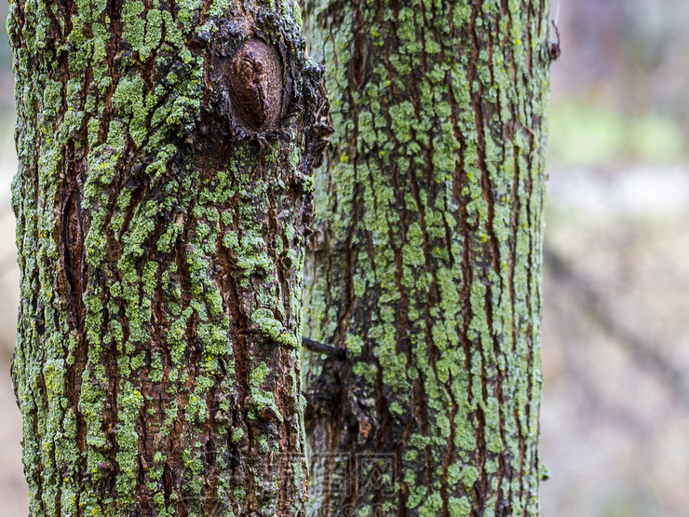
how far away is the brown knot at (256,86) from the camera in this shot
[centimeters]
approximately 104.0 cm
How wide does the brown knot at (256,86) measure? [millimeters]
approximately 32 mm
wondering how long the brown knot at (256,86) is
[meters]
approximately 0.055 m
